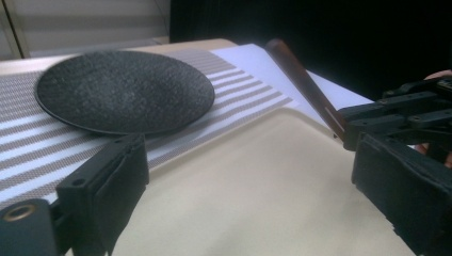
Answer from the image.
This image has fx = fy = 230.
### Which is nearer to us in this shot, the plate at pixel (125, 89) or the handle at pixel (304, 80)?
Looking at the plate at pixel (125, 89) and the handle at pixel (304, 80), what sits nearer the lens is the handle.

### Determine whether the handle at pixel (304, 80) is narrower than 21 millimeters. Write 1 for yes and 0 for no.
1

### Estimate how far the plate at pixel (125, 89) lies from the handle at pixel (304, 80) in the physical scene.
The distance separating the handle at pixel (304, 80) and the plate at pixel (125, 89) is roughly 24.9 centimeters.

